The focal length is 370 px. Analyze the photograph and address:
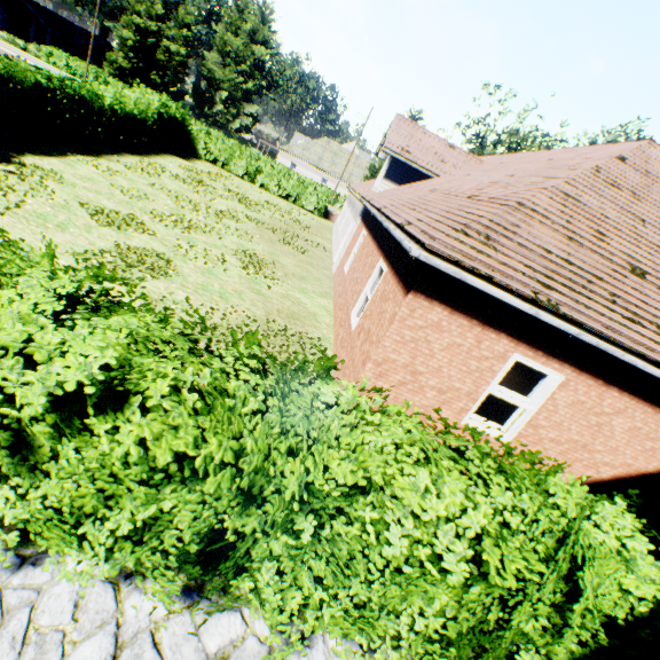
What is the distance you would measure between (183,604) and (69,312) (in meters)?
2.80

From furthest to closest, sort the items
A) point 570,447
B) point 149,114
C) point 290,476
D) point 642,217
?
point 149,114 → point 642,217 → point 570,447 → point 290,476

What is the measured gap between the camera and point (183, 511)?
284 cm

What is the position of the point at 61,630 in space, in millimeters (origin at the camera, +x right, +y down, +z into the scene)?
(-2039, 2277, 2737)

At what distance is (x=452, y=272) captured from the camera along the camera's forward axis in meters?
5.19

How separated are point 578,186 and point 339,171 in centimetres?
5269

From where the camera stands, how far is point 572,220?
6.77 m

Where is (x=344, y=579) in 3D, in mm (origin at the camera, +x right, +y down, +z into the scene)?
(110, 2001, 2949)

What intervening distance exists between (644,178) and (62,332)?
37.3 feet

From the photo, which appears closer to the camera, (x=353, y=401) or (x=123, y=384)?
(x=123, y=384)

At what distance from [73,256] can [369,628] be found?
323 inches

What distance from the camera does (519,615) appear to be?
10.3ft

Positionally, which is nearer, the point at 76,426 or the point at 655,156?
the point at 76,426

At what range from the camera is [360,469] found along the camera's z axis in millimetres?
2386

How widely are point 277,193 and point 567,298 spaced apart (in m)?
29.5

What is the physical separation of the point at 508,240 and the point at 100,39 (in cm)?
7885

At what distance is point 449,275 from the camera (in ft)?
17.3

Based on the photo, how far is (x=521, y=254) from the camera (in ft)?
19.2

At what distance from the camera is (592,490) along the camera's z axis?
7366mm

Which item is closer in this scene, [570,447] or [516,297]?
[516,297]

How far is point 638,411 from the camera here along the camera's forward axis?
6.63m

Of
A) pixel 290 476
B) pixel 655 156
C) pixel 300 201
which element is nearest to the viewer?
pixel 290 476

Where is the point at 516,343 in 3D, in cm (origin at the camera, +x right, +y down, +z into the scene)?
(306, 21, 610)
